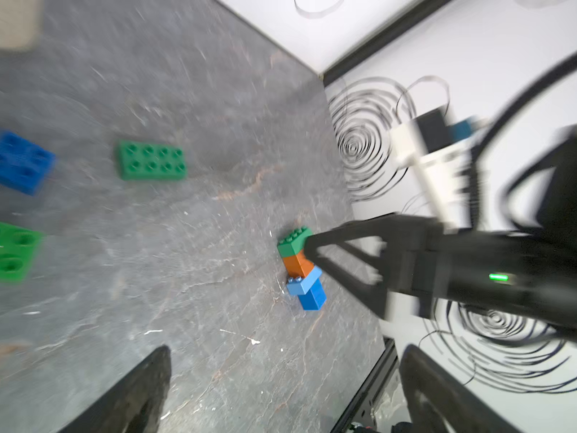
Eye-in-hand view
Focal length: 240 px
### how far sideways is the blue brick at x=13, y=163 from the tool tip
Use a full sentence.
The left/right displacement of the blue brick at x=13, y=163 relative to the tool tip is 19.9 centimetres to the left.

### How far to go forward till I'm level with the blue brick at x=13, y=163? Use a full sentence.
Depth-wise, along the approach, the blue brick at x=13, y=163 lies in front of the fingers by 11.4 centimetres.

